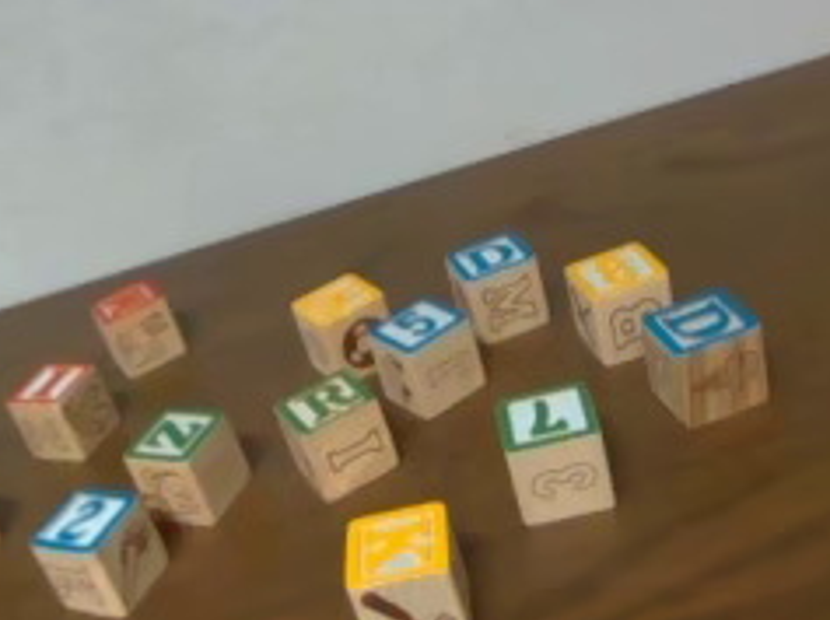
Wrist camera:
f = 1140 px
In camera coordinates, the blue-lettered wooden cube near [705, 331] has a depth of 371 mm.
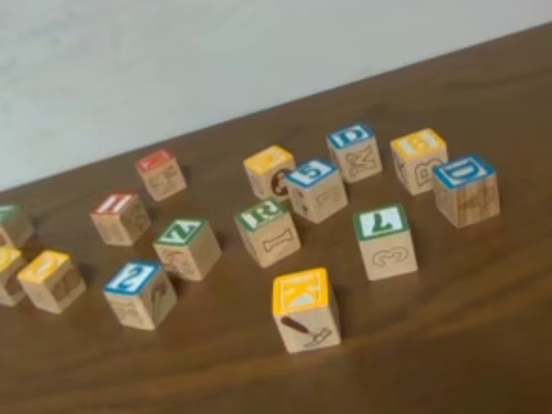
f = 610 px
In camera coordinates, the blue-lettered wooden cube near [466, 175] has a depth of 371 mm.
